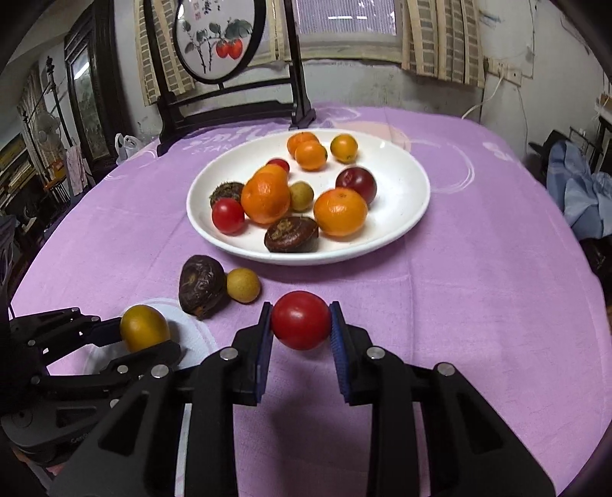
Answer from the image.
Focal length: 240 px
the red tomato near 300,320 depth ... 10.0 cm
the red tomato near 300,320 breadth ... 2.8 cm
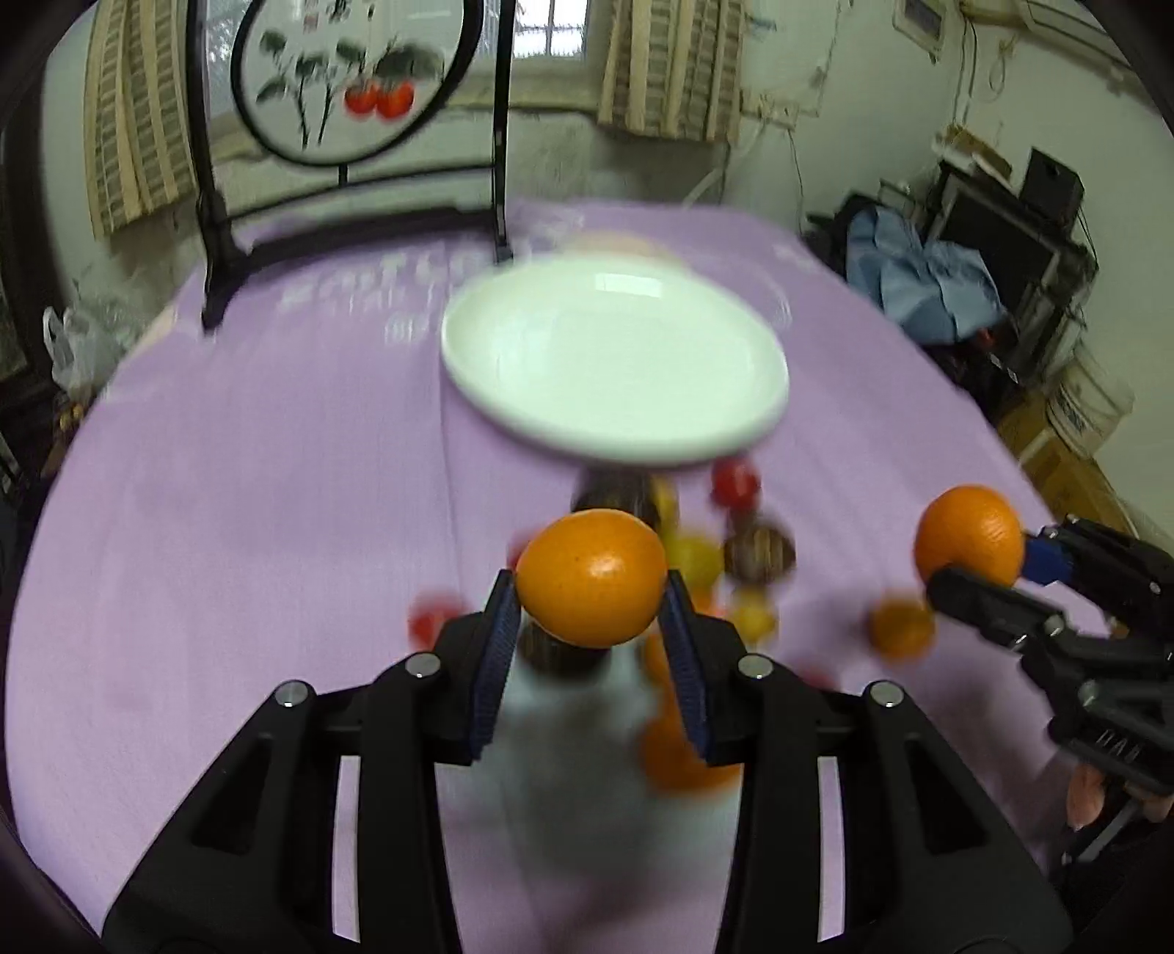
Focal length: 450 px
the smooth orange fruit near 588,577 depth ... 9.9 cm
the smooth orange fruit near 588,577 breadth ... 3.6 cm
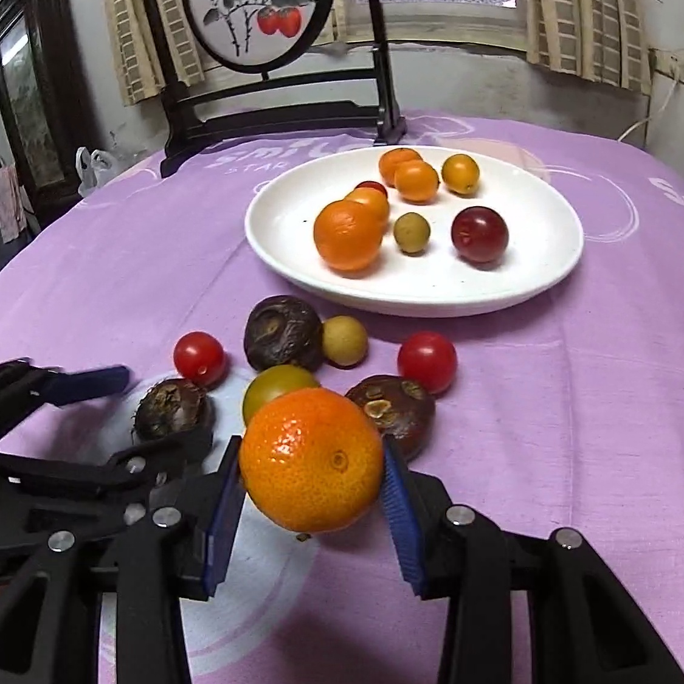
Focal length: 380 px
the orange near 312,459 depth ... 9.7 cm
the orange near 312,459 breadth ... 4.2 cm
